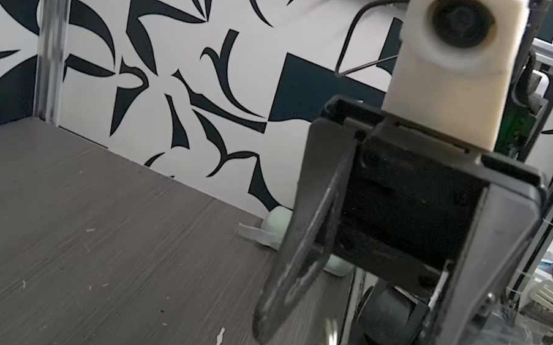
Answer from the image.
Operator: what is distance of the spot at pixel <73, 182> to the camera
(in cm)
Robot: 76.0 centimetres
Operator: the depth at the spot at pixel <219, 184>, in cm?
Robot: 90.7 centimetres
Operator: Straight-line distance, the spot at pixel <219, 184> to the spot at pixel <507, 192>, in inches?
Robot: 31.1 inches
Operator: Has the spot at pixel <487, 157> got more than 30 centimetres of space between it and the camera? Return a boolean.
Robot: False
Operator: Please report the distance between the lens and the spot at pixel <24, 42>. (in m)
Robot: 0.856 metres
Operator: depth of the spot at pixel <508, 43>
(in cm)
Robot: 12.0 centimetres
